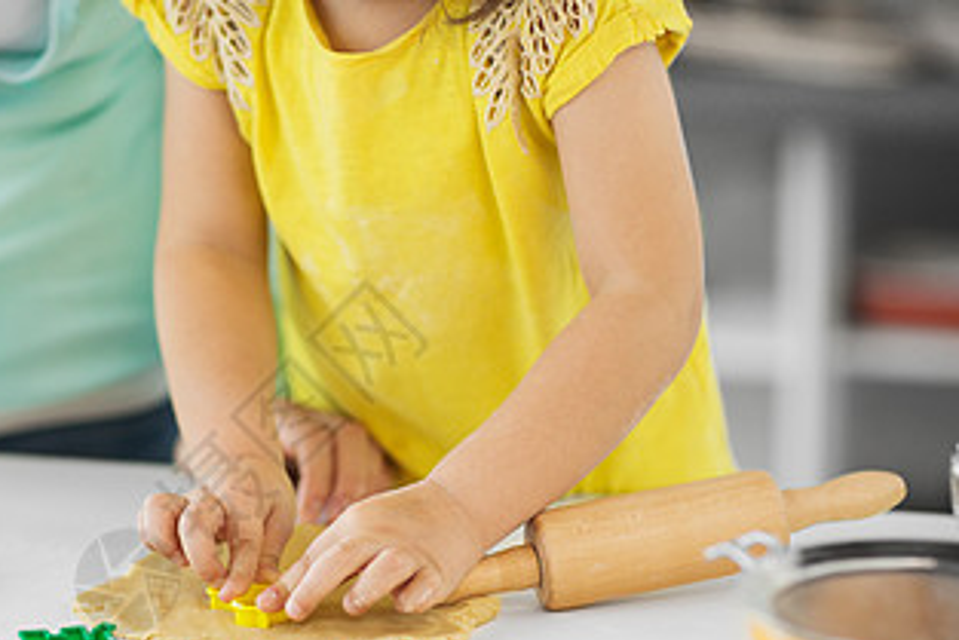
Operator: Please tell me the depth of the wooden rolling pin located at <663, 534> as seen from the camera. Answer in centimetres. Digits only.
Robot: 129.9
